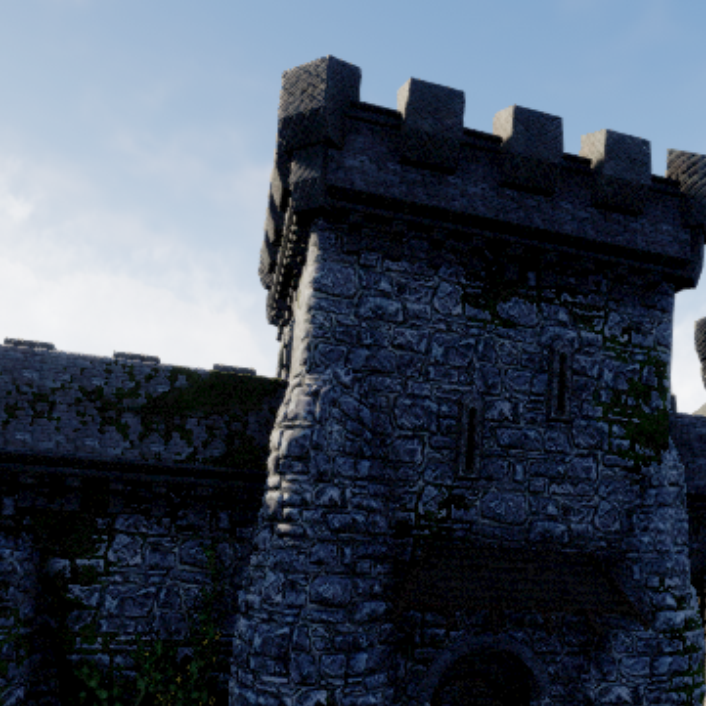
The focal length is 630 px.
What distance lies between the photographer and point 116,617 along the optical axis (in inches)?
603

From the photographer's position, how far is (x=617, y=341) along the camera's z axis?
53.0 ft

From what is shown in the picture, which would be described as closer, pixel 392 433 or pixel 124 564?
pixel 392 433

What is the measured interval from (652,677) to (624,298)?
968cm

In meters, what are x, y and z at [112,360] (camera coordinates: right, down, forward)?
(-5.89, 0.30, 16.26)

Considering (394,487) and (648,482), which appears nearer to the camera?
(394,487)

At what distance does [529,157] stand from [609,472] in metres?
7.97

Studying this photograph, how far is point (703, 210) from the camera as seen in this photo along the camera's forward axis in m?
16.5

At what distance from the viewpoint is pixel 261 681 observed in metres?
12.1

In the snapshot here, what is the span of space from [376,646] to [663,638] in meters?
7.27

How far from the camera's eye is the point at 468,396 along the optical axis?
49.0 feet

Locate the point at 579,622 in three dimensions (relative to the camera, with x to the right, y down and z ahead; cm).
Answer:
(564, 668, 1429)

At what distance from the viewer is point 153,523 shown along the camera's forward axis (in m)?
16.0

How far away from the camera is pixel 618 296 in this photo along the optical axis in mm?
16211

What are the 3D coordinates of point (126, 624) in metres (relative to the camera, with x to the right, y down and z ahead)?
(-5.67, 6.82, 15.32)

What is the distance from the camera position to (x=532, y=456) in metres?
15.0

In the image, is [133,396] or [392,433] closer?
[392,433]

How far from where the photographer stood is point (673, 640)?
45.7 ft

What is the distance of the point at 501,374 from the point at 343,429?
4.32 metres

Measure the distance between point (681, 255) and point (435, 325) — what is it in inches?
279

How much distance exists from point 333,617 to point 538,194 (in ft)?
36.7
